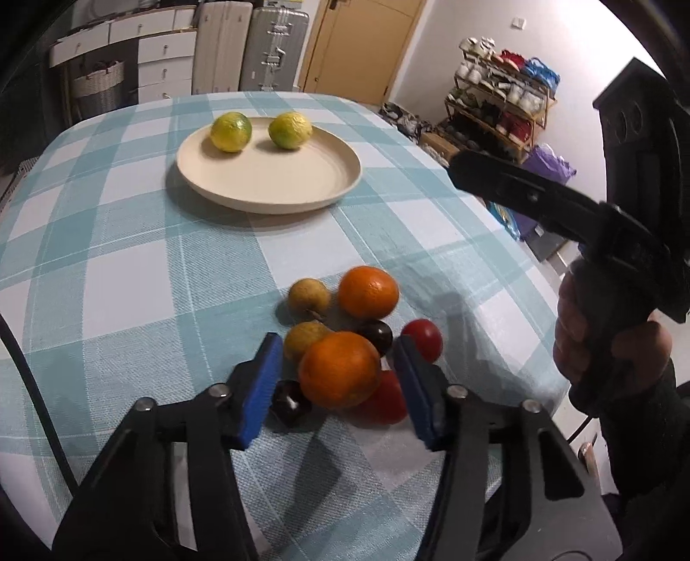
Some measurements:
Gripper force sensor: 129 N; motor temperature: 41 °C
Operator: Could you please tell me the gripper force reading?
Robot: The gripper force reading is 129 N.
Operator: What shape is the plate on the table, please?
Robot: Round
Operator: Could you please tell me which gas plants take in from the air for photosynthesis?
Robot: Carbon dioxide
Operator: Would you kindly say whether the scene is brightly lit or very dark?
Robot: Brightly lit
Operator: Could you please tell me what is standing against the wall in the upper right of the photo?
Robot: A rack of shoes
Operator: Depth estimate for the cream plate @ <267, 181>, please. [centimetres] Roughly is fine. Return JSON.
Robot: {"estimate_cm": 29}
